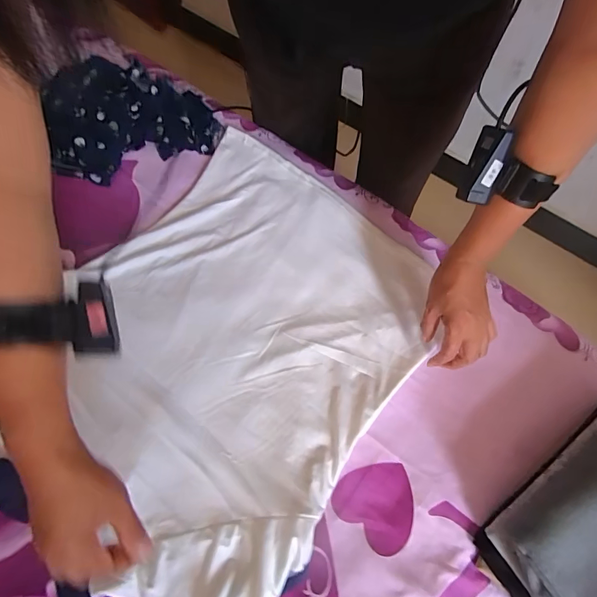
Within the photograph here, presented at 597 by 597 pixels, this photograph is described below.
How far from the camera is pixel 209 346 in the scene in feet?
1.873

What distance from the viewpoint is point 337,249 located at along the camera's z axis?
61.2 cm

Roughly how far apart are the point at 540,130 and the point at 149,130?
64.1 centimetres

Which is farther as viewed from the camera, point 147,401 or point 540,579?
point 147,401

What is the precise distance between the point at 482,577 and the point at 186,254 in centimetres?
63.2

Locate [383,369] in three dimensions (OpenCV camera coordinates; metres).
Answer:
(0.128, 0.108, 0.527)

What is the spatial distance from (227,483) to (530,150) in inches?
20.61

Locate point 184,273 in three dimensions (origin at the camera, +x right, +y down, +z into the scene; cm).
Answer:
(-18.2, -3.6, 62.5)

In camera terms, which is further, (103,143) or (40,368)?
(103,143)

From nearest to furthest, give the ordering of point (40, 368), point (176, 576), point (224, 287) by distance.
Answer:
point (40, 368) → point (176, 576) → point (224, 287)

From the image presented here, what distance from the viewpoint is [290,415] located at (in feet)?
1.701

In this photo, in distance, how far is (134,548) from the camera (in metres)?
0.334

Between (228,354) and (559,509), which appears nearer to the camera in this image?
(559,509)

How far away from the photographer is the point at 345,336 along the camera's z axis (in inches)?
22.03

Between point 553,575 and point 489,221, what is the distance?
0.381m

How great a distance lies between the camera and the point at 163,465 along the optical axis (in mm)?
498

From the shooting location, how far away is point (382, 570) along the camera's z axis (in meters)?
0.419

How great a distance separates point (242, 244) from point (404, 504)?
18.34 inches

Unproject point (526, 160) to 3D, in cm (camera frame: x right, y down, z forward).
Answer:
(22.5, -13.4, 35.6)

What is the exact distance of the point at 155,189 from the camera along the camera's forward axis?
0.700 metres

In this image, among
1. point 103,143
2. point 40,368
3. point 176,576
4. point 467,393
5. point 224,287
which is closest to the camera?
point 40,368

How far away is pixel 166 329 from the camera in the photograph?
58.4cm

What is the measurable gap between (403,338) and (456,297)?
0.135m
